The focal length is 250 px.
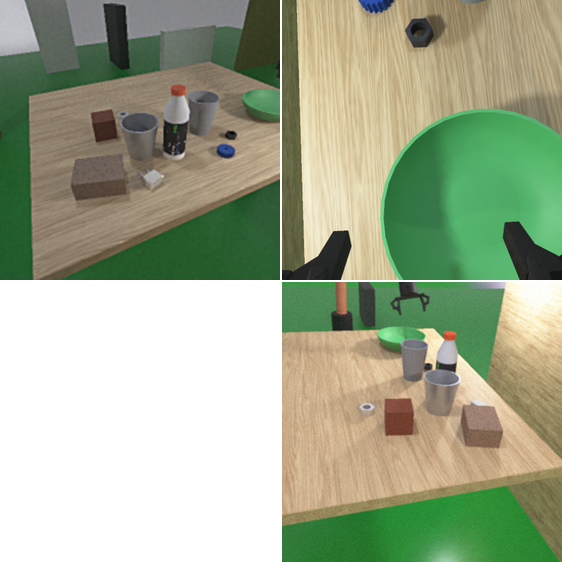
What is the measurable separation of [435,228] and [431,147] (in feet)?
0.26

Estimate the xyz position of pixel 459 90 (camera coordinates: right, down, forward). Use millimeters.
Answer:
(40, -52, 258)

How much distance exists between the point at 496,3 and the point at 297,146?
696 millimetres

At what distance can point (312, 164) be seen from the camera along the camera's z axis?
276 millimetres

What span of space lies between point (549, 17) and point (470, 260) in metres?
0.26

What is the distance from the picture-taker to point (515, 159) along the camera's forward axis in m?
0.23

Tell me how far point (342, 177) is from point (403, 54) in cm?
14.9

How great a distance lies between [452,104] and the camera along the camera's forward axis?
0.26 m

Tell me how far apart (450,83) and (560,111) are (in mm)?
114

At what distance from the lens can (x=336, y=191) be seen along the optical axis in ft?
0.87

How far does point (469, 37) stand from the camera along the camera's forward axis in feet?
0.87

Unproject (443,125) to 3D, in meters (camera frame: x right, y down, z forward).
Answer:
(0.019, -0.013, 0.213)

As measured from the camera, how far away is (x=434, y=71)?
26.6cm

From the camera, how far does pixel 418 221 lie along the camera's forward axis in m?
0.23

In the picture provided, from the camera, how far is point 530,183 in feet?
0.74

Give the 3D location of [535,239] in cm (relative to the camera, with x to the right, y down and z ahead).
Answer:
(10.3, 9.0, 21.8)

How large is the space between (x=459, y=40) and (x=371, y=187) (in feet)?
0.60

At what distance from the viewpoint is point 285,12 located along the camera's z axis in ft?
2.59
